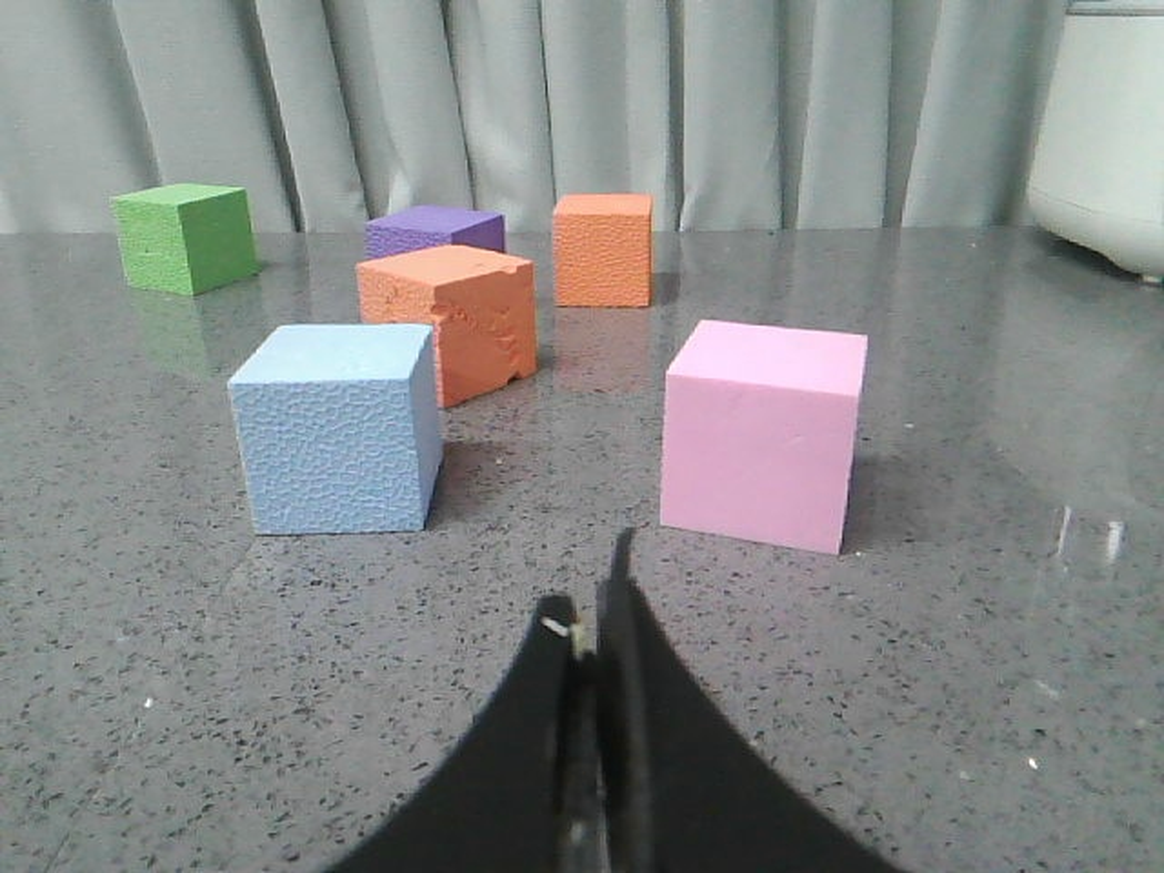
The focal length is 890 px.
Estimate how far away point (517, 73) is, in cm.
71.6
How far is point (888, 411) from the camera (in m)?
0.411
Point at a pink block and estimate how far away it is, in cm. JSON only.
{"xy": [761, 399], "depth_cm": 29.0}
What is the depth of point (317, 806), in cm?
21.0
